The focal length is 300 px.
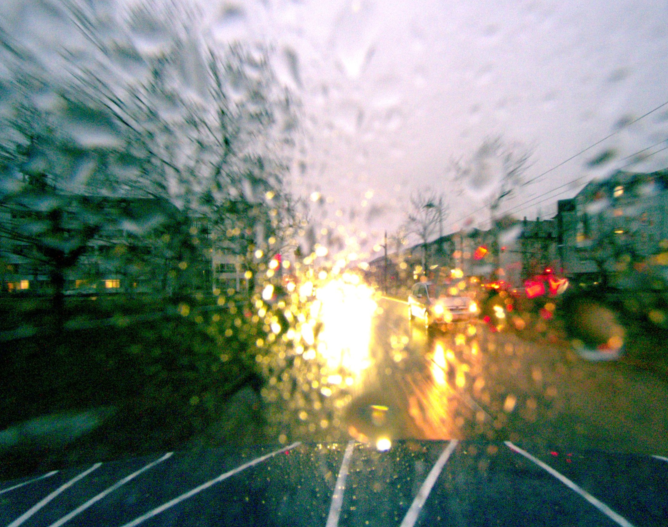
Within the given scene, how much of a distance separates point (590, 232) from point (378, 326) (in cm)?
5448

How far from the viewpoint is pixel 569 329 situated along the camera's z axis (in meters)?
8.56

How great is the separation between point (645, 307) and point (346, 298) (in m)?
17.2

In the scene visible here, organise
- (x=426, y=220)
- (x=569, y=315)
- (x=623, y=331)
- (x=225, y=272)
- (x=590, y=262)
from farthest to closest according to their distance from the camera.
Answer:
(x=225, y=272)
(x=590, y=262)
(x=426, y=220)
(x=569, y=315)
(x=623, y=331)

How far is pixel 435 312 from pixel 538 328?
3144 millimetres

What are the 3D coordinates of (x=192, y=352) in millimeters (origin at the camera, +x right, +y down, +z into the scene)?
(-3258, 2085, 7152)

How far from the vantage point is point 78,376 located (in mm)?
5492

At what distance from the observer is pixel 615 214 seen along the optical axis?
45.0 meters

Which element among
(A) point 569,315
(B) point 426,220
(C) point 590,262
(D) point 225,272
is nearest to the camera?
(A) point 569,315

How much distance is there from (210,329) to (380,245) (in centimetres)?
2880

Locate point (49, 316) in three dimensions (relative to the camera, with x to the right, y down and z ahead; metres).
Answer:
(-15.06, 2.86, 17.04)

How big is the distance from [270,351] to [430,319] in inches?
233

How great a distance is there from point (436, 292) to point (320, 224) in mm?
10532

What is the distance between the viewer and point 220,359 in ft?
21.3

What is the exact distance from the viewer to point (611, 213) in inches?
1789

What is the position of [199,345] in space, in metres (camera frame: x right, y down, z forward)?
(-3.40, 2.12, 7.90)

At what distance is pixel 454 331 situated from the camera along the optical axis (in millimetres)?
10126

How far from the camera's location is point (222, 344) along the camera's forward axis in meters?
8.01

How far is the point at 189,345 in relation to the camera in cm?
779

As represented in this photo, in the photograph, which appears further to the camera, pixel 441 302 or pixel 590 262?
pixel 590 262

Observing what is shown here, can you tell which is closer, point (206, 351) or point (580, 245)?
point (206, 351)

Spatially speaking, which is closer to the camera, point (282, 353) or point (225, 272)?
point (282, 353)

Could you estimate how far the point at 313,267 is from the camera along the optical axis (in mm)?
24943
